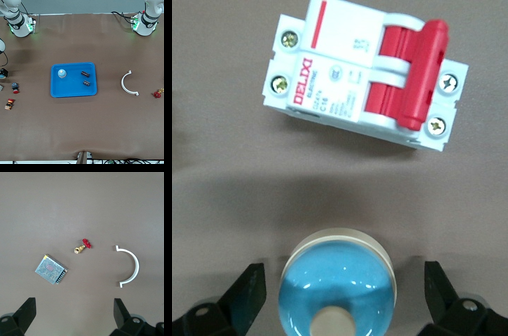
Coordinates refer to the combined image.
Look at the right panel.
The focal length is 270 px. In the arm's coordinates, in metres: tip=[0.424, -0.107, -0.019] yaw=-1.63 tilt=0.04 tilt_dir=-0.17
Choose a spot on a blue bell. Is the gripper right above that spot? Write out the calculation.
Blue bell: pixel (338, 283)
Going straight down, the gripper lands at: (344, 267)
Gap right in the image ≈ -0.001 m
Gap up in the image ≈ 0.010 m, ignoring height (the point only appears below the landing spot because of the viewpoint)
Image right, in the arm's axes = (cos(yaw), sin(yaw)) = (cos(-1.63), sin(-1.63)) = (-0.059, -0.998)
Image up, in the arm's axes = (-sin(yaw), cos(yaw)) = (0.998, -0.059)
Move = gap right × image right + gap up × image up = -0.001 × (-0.059, -0.998) + 0.010 × (0.998, -0.059) = (0.010, 0.000) m
Target = tip + move = (0.424, -0.107) + (0.010, 0.000) = (0.434, -0.107) m
Distance to move = √(0.010² + 0.000²) = 0.010 m
Lined up (within 0.02 m)? 0.010 < 0.02, so yes
